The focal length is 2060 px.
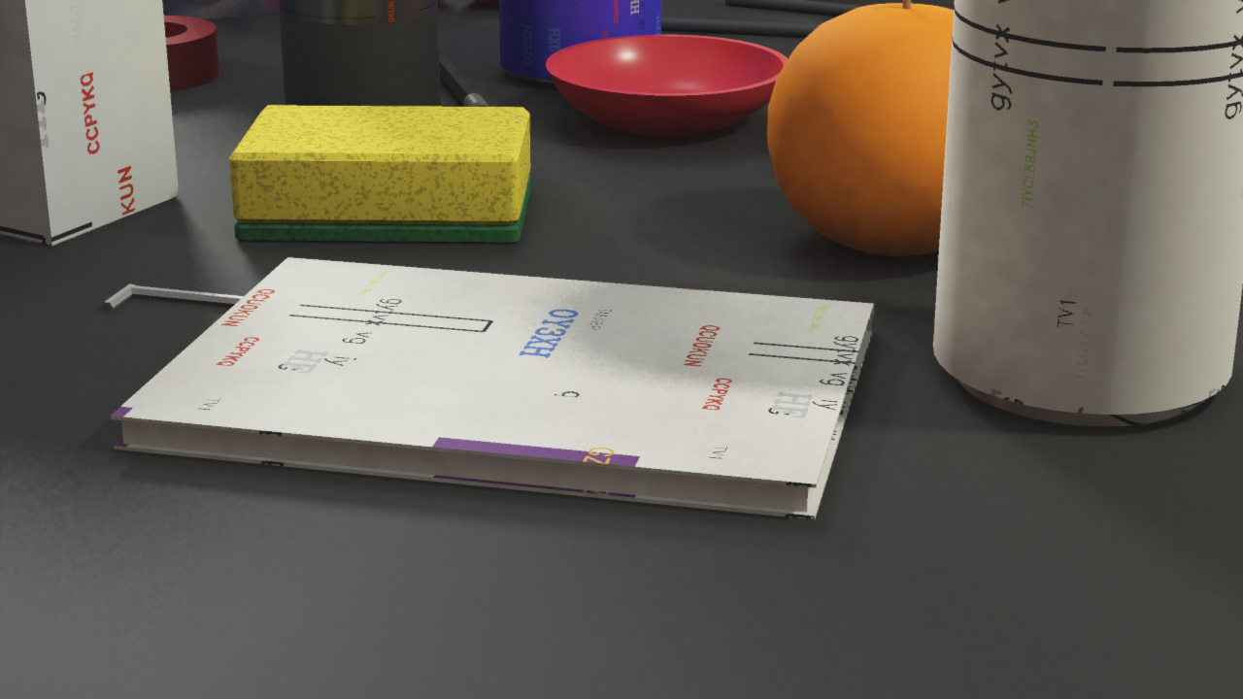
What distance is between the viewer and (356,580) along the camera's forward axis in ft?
1.464

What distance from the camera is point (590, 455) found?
483 mm

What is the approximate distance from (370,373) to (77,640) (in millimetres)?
129

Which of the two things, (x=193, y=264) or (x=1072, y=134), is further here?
(x=193, y=264)

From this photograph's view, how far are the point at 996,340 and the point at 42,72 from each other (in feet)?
1.000

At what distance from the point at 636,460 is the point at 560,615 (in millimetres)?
59

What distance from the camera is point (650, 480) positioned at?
0.480 m

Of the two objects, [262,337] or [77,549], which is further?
[262,337]

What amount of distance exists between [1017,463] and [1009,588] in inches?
2.52

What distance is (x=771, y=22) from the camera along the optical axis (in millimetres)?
906

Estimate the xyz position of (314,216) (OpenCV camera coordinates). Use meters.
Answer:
(-0.097, -0.042, 0.648)

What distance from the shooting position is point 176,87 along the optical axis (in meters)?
0.822

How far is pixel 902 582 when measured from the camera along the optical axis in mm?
445

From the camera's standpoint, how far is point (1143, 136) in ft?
1.594

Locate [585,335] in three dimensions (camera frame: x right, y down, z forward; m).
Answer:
(-0.010, -0.004, 0.554)

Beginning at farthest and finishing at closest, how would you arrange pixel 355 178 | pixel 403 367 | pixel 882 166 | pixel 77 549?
1. pixel 355 178
2. pixel 882 166
3. pixel 403 367
4. pixel 77 549

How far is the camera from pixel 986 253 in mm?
514
